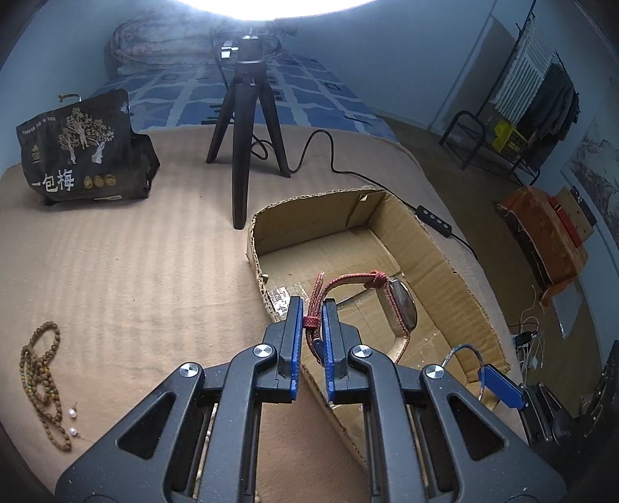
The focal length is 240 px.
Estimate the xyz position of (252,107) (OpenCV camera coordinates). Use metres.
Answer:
(-0.057, -0.134, 0.202)

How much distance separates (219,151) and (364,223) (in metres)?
0.244

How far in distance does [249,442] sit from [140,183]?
0.971 ft

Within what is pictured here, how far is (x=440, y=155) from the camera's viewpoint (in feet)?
4.742

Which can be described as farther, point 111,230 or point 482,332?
point 111,230

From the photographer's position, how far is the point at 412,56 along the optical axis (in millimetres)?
1172

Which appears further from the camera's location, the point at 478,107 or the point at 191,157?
the point at 478,107

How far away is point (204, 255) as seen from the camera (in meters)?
0.228

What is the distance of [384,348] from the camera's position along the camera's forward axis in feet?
0.676

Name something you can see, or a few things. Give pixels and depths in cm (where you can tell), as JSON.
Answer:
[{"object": "black tripod", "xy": [244, 147], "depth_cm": 22.2}, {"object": "dark printed bag", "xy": [83, 151]}, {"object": "wristwatch", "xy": [402, 306]}, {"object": "brown bead necklace", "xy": [41, 383]}]

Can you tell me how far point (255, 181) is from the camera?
31.2 centimetres

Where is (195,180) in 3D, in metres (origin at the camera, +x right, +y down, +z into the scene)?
(-0.153, -0.085, 0.286)

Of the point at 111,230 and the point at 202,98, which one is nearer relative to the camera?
the point at 111,230

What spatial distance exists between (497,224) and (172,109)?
1.656m

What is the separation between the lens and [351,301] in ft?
0.757

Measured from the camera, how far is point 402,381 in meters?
0.067

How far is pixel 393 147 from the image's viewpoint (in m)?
0.493

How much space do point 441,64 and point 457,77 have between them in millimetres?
208
